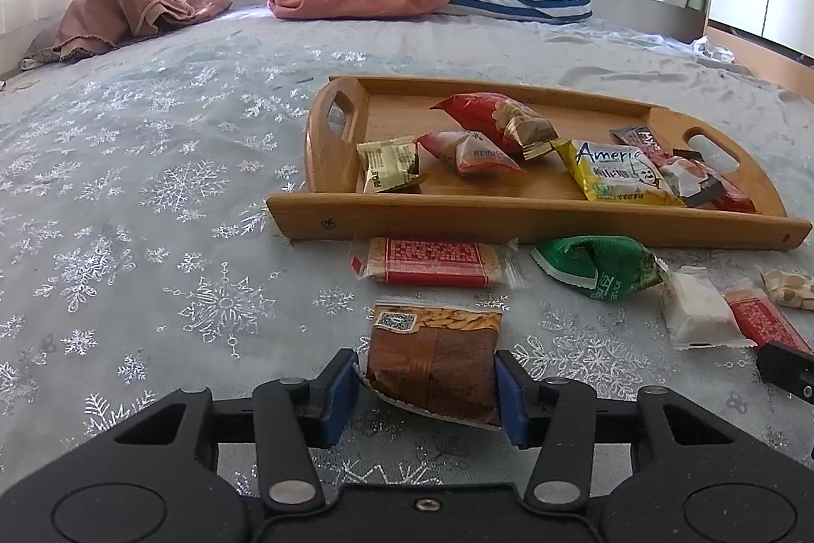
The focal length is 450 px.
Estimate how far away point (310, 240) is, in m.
0.229
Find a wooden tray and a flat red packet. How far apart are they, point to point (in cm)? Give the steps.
Wooden tray: pixel (526, 226), depth ≈ 23.5 cm
Flat red packet: pixel (430, 261), depth ≈ 21.4 cm
Gap in the image plane ≈ 5.4 cm
Depth gap = 23.5 - 21.4 = 2.1 cm
Total distance = √(gap in the image plane² + depth gap²) = √(5.4² + 2.1²) = 5.8 cm
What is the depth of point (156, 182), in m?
0.269
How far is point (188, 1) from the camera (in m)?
1.165
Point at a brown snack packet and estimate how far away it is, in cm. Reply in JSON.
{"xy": [430, 361], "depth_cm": 14.0}
